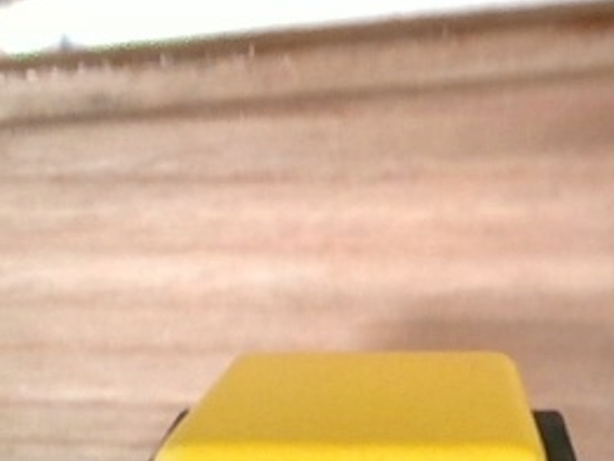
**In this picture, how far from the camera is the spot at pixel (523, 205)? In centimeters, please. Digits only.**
19

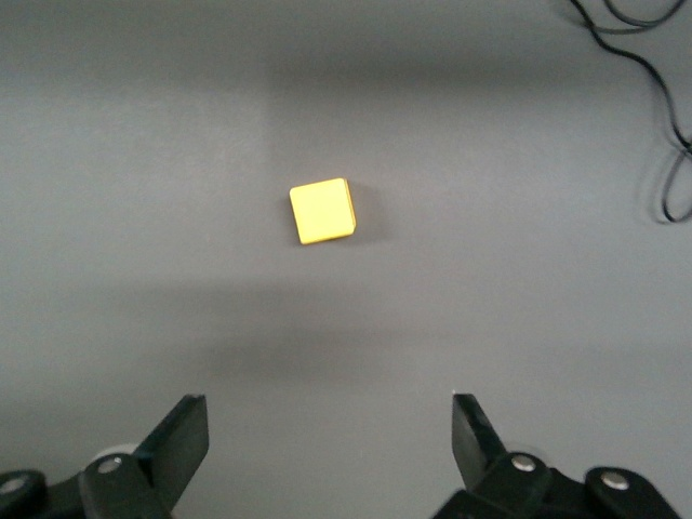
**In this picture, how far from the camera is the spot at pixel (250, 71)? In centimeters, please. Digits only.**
41

